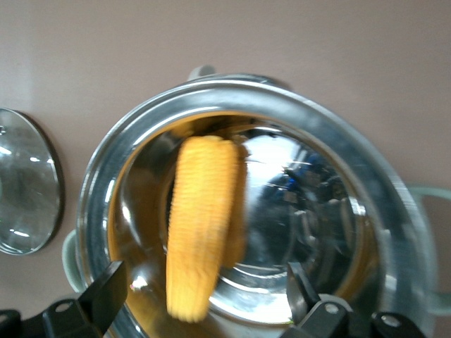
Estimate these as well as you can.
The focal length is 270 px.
Confirm or deny: the corn is wider than 2 cm. Write 1 for yes and 0 for no.
1
how long is the corn
(in cm) Use a full sentence.
Judging from the image, the corn is about 15.6 cm long.
the corn or the pot nearer to camera
Use a full sentence.
Of the corn and the pot, the lower depth value goes to the pot.
